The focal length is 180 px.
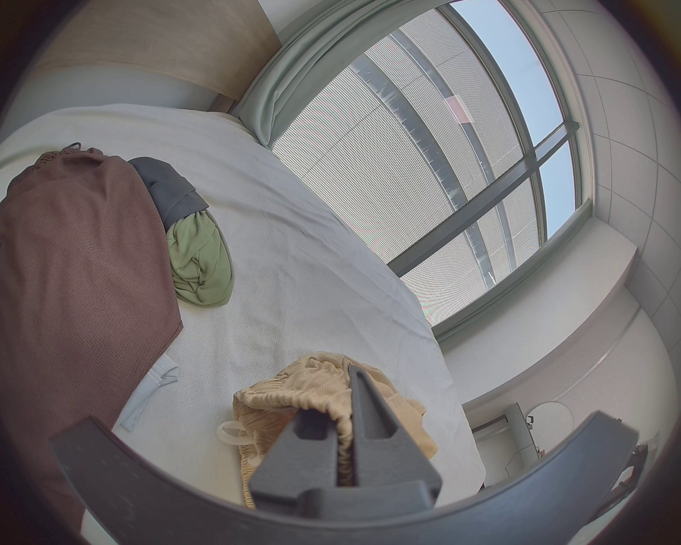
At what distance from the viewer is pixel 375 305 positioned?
66.5 cm

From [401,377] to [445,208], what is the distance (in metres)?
1.336

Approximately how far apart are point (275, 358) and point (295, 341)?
0.168 feet

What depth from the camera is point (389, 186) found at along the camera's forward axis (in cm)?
116.7

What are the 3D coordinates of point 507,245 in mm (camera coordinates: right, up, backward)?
(1632, 269, -1390)

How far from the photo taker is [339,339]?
0.384 meters

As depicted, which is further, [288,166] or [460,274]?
[460,274]

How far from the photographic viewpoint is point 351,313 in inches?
19.39

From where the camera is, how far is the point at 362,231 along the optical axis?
1.362 meters

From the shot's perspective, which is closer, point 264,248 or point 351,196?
point 264,248

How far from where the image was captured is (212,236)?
0.778ft

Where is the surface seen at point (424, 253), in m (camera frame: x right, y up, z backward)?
(0.665, 0.151, -1.375)

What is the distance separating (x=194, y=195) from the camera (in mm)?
234

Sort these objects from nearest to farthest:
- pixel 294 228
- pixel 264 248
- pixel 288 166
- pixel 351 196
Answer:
1. pixel 264 248
2. pixel 294 228
3. pixel 288 166
4. pixel 351 196

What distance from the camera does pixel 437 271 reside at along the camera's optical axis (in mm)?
1510

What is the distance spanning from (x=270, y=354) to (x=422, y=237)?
4.902 ft

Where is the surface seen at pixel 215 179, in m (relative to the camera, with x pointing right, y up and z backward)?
(-0.290, 0.217, -0.349)

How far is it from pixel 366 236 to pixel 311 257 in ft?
3.141

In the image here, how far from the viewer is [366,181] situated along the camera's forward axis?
1.135 meters

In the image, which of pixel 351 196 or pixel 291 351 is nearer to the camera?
pixel 291 351

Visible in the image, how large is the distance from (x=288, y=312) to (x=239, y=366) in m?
0.136

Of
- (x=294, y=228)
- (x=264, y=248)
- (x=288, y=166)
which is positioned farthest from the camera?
(x=288, y=166)

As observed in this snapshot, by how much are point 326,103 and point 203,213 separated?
104.9cm
